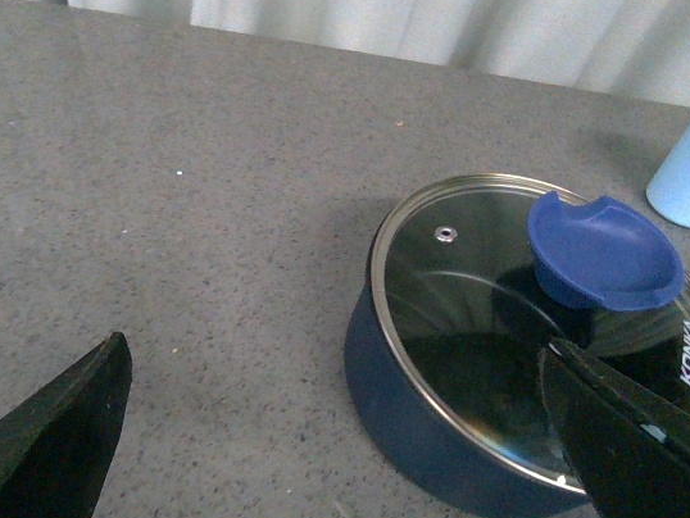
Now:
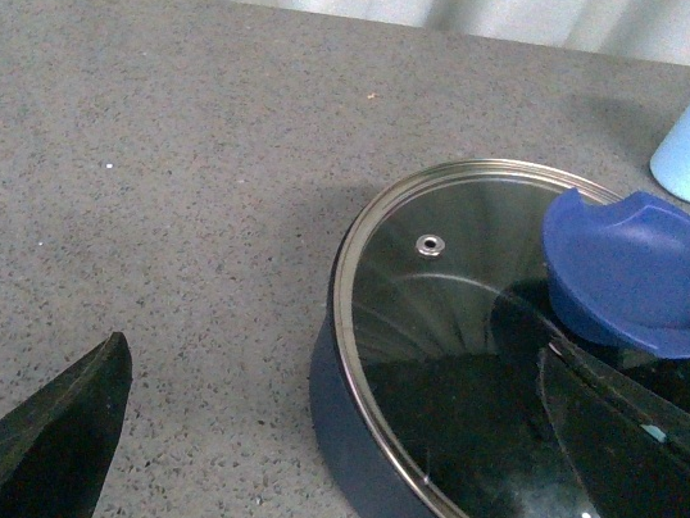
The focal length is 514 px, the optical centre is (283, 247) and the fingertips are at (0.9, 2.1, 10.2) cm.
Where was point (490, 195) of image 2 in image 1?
[494, 202]
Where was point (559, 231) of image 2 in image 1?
[540, 221]
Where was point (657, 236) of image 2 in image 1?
[616, 229]
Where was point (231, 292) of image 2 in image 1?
[280, 278]
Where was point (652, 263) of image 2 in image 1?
[612, 247]
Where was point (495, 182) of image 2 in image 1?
[499, 193]
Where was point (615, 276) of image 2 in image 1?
[585, 255]
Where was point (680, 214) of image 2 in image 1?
[635, 214]
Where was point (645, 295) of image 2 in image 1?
[605, 268]
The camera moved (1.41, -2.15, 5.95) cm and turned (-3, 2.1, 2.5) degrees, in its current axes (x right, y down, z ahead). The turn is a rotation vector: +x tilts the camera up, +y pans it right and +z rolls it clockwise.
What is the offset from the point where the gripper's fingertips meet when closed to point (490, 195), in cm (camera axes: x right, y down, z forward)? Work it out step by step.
Same point in image 1: (494, 202)
Lens distortion: small
Without the rotation = (494, 202) rotated by (3, -2.1, -2.5) degrees = (471, 167)
Parallax in y = 167 − 195 = -28 px
Pixels from centre = 167 − 247 = -80 px
Depth = (focal length × move down − pixels from centre × move ahead) / parallax = (514 × (-2.15) − (-80) × 5.95) / (-28) = (-1105.1 − (-476)) / (-28) = -629.1 / (-28) = 22.5 cm
Right of the camera = (x − centre x) × depth / focal length = (490 − 283) × 22.5 / 514 = 9.1 cm
Down from the camera = (y − centre y) × depth / focal length = (195 − 247) × 22.5 / 514 = -2.3 cm
Offset = (right, down, depth) − fingertips = (9.1, -2.3, 22.5) − (0.9, 2.1, 10.2) = (8.2, -4.4, 12.3) cm
Between the fingers? no
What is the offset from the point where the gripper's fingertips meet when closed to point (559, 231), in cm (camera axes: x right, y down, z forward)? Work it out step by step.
Same point in image 1: (540, 221)
Lens distortion: small
Without the rotation = (540, 221) rotated by (3, -2.1, -2.5) degrees = (516, 184)
Parallax in y = 184 − 231 = -47 px
Pixels from centre = 184 − 247 = -63 px
Depth = (focal length × move down − pixels from centre × move ahead) / parallax = (514 × (-2.15) − (-63) × 5.95) / (-47) = (-1105.1 − (-374.85)) / (-47) = -730.25 / (-47) = 15.5 cm
Right of the camera = (x − centre x) × depth / focal length = (559 − 283) × 15.5 / 514 = 8.3 cm
Down from the camera = (y − centre y) × depth / focal length = (231 − 247) × 15.5 / 514 = -0.5 cm
Offset = (right, down, depth) − fingertips = (8.3, -0.5, 15.5) − (0.9, 2.1, 10.2) = (7.4, -2.6, 5.3) cm
Between the fingers? no
